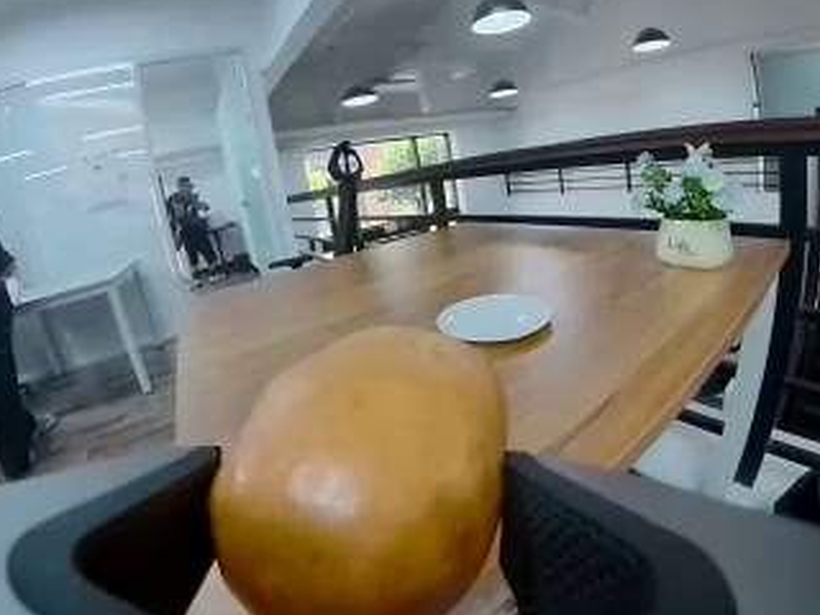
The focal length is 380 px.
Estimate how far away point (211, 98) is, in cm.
356.1
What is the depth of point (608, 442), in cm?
25.9
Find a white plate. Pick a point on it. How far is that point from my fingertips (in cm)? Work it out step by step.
Where the fingertips would meet: at (332, 449), depth ~ 10.7 cm
White plate: at (495, 321), depth ~ 50.1 cm
Ahead = object depth - fingertip depth = 50.1 - 10.7 = 39.4 cm
Right of the fingertips ~ 19.5 cm
Down from the fingertips ~ 1.8 cm
Total distance = sqrt(ahead**2 + right**2 + down**2) = sqrt(39.4**2 + 19.5**2 + 1.8**2) = 44.0 cm
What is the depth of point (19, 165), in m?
2.508
